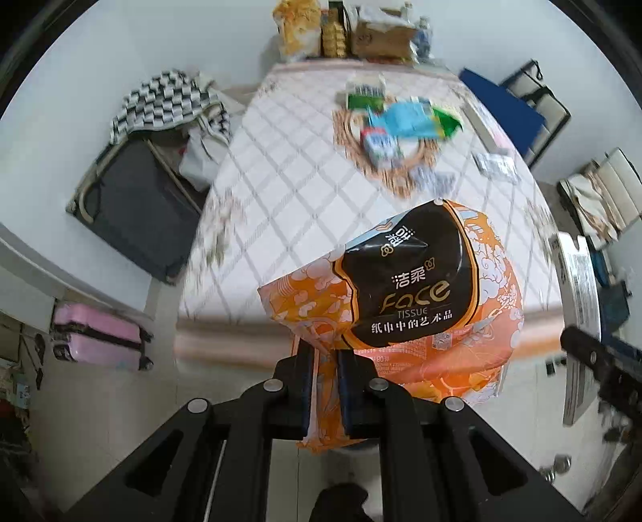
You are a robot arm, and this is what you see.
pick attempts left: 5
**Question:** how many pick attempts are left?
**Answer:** there are 5 pick attempts left.

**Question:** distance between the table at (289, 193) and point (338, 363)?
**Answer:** Around 342 millimeters.

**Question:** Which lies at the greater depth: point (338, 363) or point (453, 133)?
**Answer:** Point (453, 133).

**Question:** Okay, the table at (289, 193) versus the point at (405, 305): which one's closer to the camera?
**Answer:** The point at (405, 305).

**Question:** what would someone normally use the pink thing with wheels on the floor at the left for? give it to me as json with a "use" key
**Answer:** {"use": "carrying clothes and belongings when travelling"}

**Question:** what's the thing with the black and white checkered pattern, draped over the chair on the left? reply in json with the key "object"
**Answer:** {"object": "a piece of cloth or clothing"}

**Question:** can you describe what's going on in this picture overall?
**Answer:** a black gripper is holding up a crinkly orange packet in front of a table with a white patterned cover. there are more packets and bottles on the table, and chairs and bags stand around it. the view is wide and bent at the edges, like a fisheye lens.

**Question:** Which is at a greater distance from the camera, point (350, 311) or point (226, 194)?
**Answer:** Point (226, 194).

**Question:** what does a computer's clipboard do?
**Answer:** it temporarily holds whatever you copy or cut so you can paste it somewhere else.

